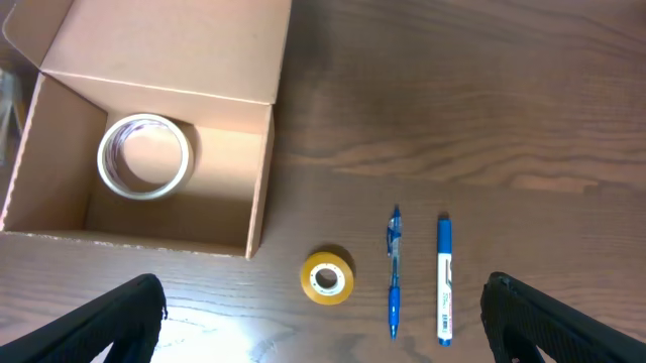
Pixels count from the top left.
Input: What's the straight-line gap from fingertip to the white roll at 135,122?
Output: approx. 337mm
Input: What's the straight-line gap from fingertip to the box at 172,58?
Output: approx. 271mm
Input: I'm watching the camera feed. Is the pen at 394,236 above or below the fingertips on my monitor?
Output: above
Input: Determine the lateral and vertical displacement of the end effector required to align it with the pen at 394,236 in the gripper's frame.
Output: right by 83mm and down by 143mm
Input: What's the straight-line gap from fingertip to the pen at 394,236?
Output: approx. 293mm
